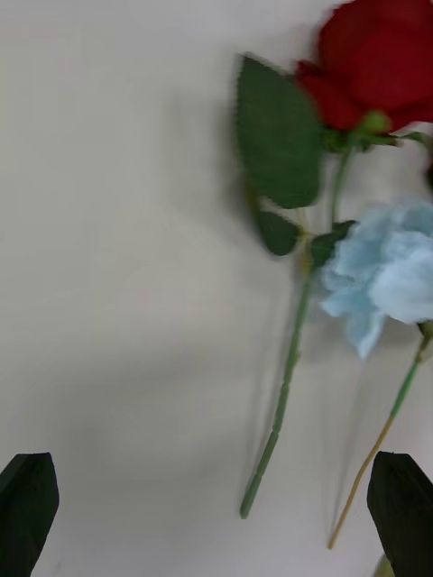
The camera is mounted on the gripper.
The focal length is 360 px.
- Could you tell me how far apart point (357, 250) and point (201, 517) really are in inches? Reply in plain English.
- It comes to 7.2 inches.
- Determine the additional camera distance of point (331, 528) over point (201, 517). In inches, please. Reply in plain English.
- 2.8 inches, approximately.
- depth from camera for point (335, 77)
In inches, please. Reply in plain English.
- The camera is 6.6 inches from point (335, 77).
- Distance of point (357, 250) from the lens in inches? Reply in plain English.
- Estimated at 7.5 inches.
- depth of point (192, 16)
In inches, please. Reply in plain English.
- It's roughly 6.9 inches from the lens.
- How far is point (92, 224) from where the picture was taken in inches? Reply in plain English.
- Somewhere near 6.4 inches.
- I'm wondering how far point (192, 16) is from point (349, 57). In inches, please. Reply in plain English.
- It comes to 3.2 inches.
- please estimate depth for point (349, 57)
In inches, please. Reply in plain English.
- That's 6.2 inches.
